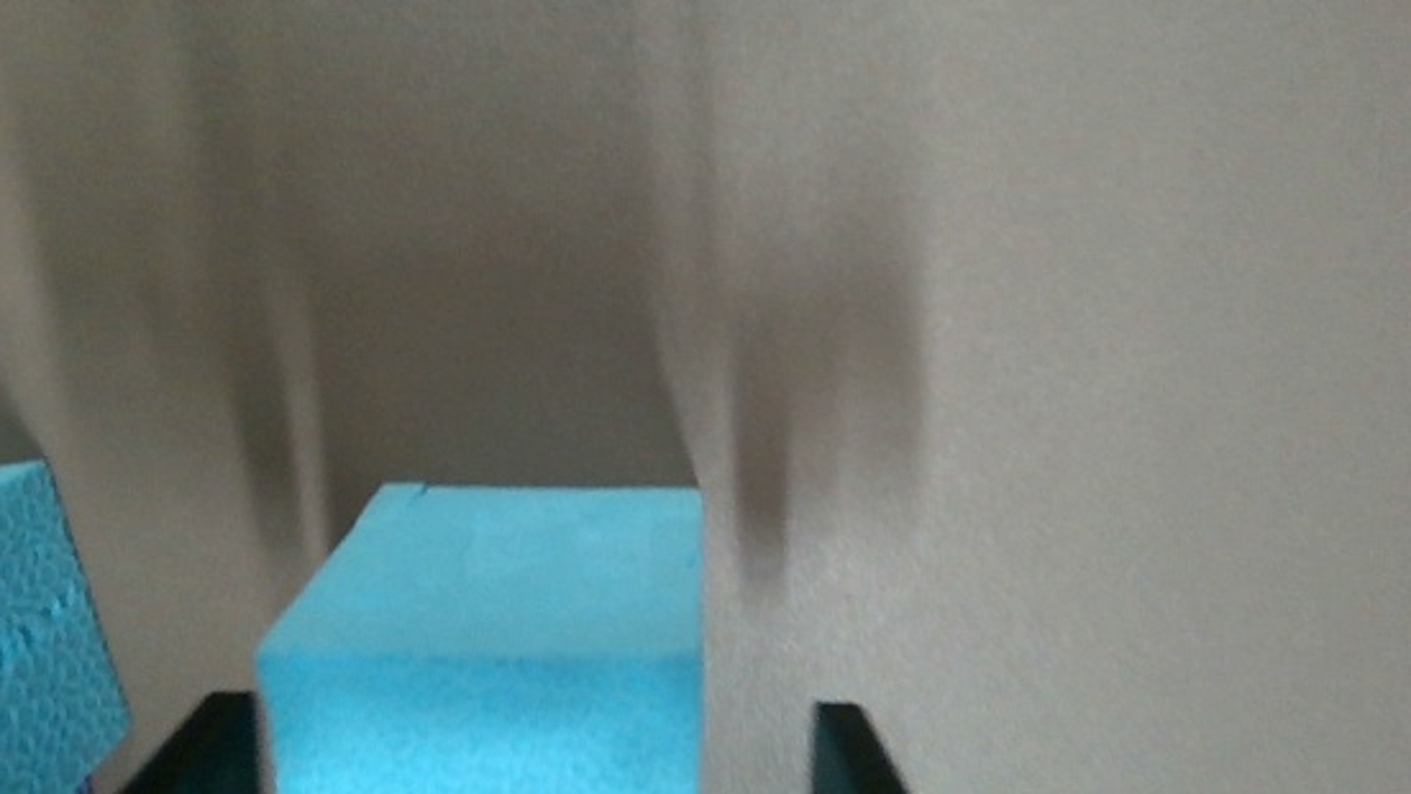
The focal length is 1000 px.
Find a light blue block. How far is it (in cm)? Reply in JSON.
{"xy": [480, 680], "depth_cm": 12.1}
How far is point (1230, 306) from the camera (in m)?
0.166
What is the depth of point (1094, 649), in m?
0.182
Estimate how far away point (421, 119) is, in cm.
16.8
